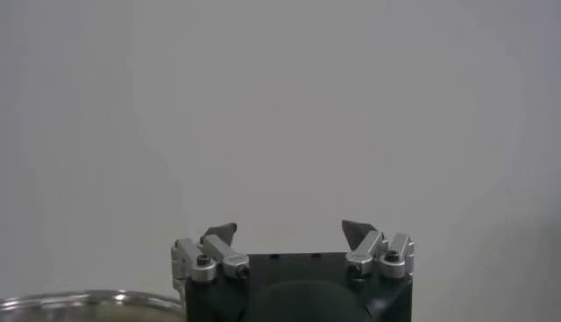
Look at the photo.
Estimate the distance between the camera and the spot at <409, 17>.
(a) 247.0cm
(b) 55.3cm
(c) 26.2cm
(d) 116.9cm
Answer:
b
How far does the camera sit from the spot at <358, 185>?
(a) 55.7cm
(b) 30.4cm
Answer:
a
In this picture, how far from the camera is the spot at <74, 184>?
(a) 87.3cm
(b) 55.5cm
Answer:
b
